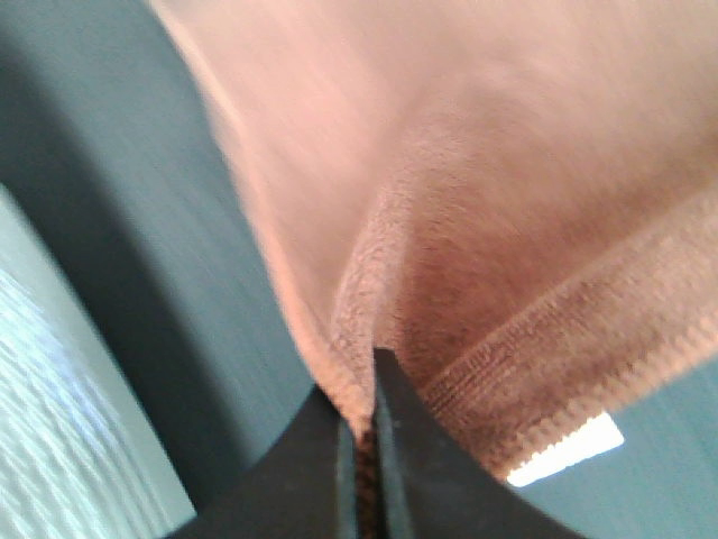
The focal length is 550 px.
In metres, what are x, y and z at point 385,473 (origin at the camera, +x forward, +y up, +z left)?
(0.075, -0.031, -0.004)

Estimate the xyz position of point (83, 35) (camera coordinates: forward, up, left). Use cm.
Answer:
(27.1, 10.2, 13.2)

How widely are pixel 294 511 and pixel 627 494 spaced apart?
0.867ft

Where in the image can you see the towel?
[471,225]

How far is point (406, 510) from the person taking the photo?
64mm

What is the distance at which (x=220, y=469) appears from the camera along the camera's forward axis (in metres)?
0.29

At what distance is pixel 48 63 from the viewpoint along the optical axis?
274 mm

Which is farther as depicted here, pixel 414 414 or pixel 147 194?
pixel 147 194

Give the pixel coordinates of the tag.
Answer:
(567, 449)

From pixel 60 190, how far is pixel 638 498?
1.056 ft

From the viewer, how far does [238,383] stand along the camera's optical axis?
28.8 cm

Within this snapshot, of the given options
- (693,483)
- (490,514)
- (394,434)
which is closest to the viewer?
(490,514)

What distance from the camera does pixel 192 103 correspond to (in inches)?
10.66

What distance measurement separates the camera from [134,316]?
11.19 inches

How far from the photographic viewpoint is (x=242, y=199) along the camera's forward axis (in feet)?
0.91

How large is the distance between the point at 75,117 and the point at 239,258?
0.11 m

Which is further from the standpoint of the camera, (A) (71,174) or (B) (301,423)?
(A) (71,174)

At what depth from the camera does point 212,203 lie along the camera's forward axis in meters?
0.28

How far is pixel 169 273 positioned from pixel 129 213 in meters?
0.04
